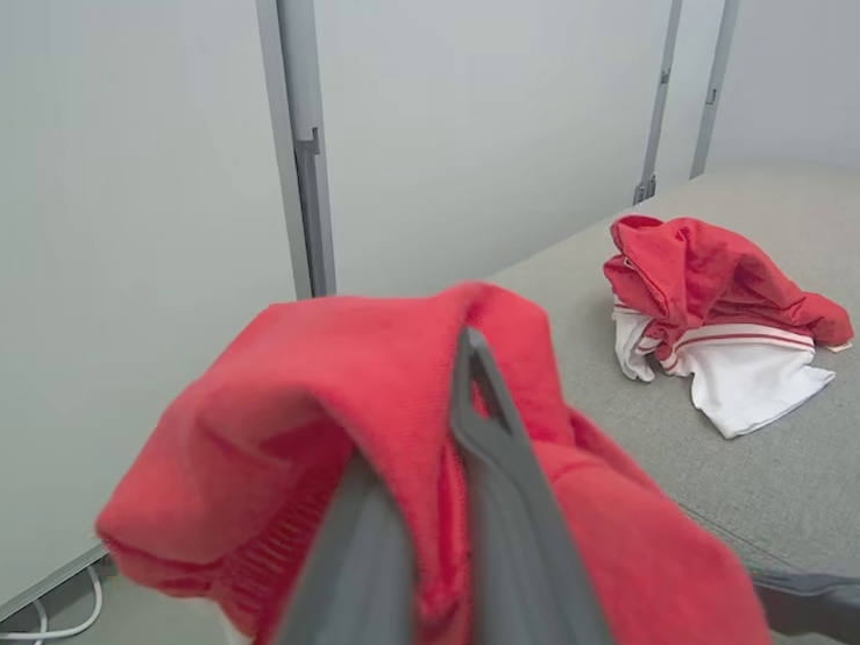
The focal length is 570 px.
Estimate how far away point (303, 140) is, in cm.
72.3
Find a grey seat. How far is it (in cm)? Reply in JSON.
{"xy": [855, 489], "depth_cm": 38.2}
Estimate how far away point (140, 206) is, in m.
0.590
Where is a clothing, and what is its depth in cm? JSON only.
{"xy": [716, 311], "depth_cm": 49.6}
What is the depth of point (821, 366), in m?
0.489
